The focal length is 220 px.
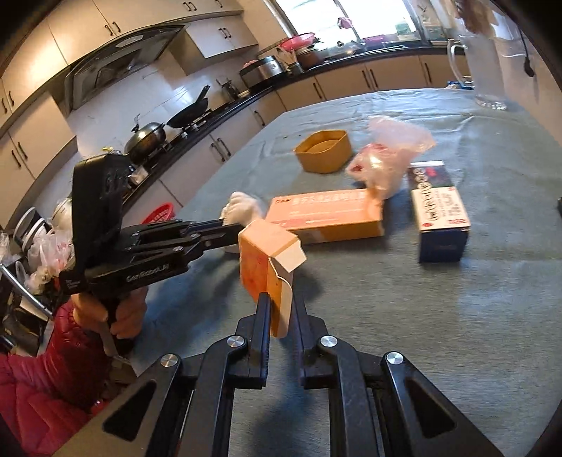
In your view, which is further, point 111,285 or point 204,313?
point 204,313

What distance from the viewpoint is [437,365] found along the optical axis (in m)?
0.08

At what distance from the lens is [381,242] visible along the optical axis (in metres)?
0.15

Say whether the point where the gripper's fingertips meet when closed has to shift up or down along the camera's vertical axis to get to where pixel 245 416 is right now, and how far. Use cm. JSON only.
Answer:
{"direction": "down", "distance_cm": 7.6}

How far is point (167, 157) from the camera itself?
36.33 inches

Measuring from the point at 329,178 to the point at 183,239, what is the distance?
0.17 metres

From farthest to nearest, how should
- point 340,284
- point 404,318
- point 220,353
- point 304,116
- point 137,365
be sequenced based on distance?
point 304,116
point 137,365
point 340,284
point 404,318
point 220,353

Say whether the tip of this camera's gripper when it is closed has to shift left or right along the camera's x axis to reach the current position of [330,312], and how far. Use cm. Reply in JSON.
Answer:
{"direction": "right", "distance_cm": 3.5}

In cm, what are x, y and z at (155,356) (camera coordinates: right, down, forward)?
(-12.3, 11.5, 17.2)

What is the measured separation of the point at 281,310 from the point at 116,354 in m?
0.21

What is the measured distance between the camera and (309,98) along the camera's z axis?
1.31 metres

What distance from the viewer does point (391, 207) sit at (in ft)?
0.56

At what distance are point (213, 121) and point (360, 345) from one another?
4.119 feet

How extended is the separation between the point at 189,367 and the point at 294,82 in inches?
66.80

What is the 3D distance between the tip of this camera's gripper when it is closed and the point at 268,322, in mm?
35

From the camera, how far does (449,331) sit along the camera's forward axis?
0.287ft

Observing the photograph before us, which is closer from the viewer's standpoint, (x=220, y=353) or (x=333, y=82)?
(x=220, y=353)

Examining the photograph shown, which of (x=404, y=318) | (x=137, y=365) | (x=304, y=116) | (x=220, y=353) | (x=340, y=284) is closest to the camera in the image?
(x=220, y=353)

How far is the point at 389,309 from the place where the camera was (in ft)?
0.39

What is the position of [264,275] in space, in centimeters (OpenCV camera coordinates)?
(-0.8, 2.0, 13.7)

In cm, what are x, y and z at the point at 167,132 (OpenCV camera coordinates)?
(-78.3, -79.0, 125.4)

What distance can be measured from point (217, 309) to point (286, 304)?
93 millimetres

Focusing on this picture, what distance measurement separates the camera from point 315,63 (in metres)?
1.27

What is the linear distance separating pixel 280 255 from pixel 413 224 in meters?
0.11

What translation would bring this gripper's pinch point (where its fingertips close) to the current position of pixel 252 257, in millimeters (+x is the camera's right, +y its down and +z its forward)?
(-18, -26, 19)

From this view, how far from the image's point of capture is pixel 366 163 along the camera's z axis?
144mm
